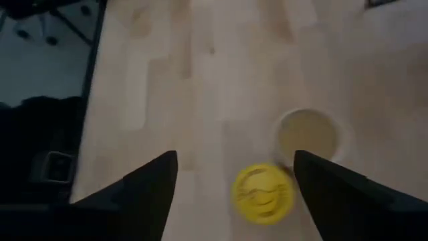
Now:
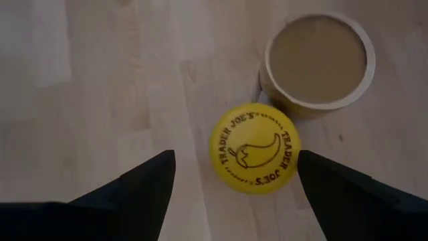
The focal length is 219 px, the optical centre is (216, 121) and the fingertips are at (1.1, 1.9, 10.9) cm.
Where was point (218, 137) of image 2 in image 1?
[238, 182]
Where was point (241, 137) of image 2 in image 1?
[253, 183]
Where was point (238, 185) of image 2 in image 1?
[249, 215]
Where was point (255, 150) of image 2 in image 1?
[262, 193]
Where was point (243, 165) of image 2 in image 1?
[253, 202]
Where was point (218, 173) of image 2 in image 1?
[236, 206]
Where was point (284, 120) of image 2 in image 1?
[283, 176]
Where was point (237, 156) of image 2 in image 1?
[249, 196]
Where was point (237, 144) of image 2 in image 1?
[250, 188]
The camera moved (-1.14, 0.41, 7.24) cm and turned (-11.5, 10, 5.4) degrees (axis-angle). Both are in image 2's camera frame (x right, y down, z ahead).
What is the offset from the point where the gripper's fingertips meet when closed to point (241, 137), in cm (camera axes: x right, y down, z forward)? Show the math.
Same point in image 1: (253, 183)
Lens distortion: small
Corrected for the turn = (253, 183) rotated by (11.5, -10, -5.4) degrees = (217, 135)
Parallax in x = 217 - 241 = -24 px
Pixels from centre = 217 - 216 = 1 px
Depth = (focal length * move right - pixels from centre * move ahead) / parallax = (219 * (-1.14) - 1 * 7.24) / (-24) = (-249.66 - 7.24) / (-24) = -256.9 / (-24) = 10.7 cm
Right of the camera = (x - centre x) * depth / focal length = (241 - 216) * 10.7 / 219 = 1.2 cm
Down from the camera = (y - centre y) * depth / focal length = (137 - 121) * 10.7 / 219 = 0.8 cm
From the fingertips = (right, down, depth) - fingertips = (1.2, 0.8, 10.7) - (1.1, 1.9, 10.9) = (0.1, -1.1, -0.2) cm
Would closing now pinch that exact spot? maybe
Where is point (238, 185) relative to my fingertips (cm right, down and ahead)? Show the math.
Same point in image 1: (249, 215)
Lens distortion: small
Corrected for the turn = (249, 215) rotated by (11.5, -10, -5.4) degrees = (216, 164)
Parallax in x = 216 - 238 = -22 px
Pixels from centre = 216 - 216 = 0 px
Depth = (focal length * move right - pixels from centre * move ahead) / parallax = (219 * (-1.14) - 0 * 7.24) / (-22) = (-249.66 - 0) / (-22) = -249.66 / (-22) = 11.3 cm
Right of the camera = (x - centre x) * depth / focal length = (238 - 216) * 11.3 / 219 = 1.1 cm
Down from the camera = (y - centre y) * depth / focal length = (185 - 121) * 11.3 / 219 = 3.3 cm
From the fingertips = (right, down, depth) - fingertips = (1.1, 3.3, 11.3) - (1.1, 1.9, 10.9) = (0.0, 1.4, 0.4) cm
Would closing now pinch that exact spot? maybe
